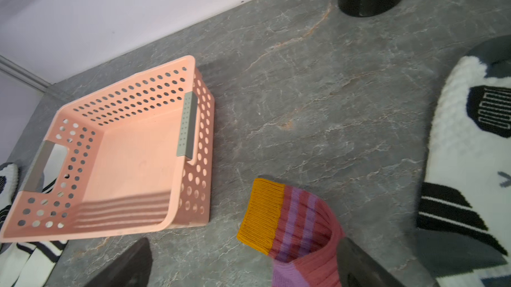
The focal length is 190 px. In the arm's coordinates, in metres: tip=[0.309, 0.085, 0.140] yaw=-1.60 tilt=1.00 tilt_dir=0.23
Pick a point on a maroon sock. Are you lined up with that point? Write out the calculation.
Maroon sock: at (307, 240)
Where the gripper would land if lowered vertically: (286, 250)
Error right in the image ~ 0.022 m
Error up in the image ~ 0.008 m
Image right, in the arm's axes = (cos(yaw), sin(yaw)) = (cos(-1.60), sin(-1.60)) = (-0.029, -1.000)
Image up, in the arm's axes = (-sin(yaw), cos(yaw)) = (1.000, -0.029)
Move = error right * image right + error up * image up = 0.022 * (-0.029, -1.000) + 0.008 * (1.000, -0.029) = (0.007, -0.022) m
Goal = tip + move = (0.309, 0.085) + (0.007, -0.022) = (0.316, 0.063) m
Distance to move = sqrt(0.007**2 + (-0.022)**2) = 0.023 m
Lined up (within 0.02 m)? 0.023 >= 0.02, so no
